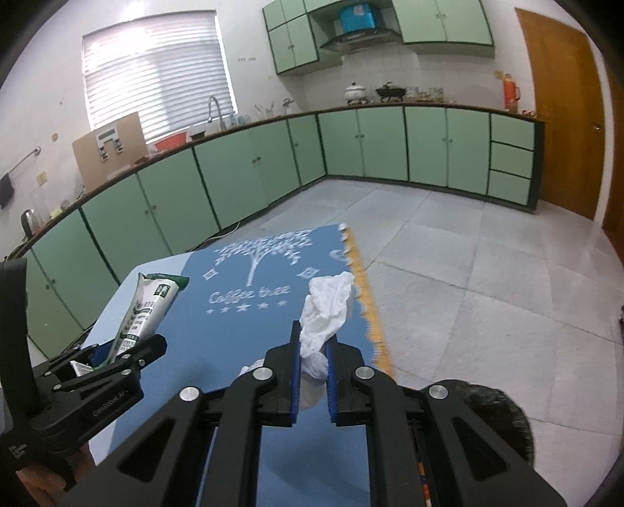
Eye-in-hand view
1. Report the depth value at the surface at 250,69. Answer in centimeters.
189.9 cm
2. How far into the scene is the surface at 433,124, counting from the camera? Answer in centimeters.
149.6 cm
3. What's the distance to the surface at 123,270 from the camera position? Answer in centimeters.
121.8 cm
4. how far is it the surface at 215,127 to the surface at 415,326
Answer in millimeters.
2199 mm
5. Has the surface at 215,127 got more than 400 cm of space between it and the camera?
Nope
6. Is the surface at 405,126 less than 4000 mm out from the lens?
Yep
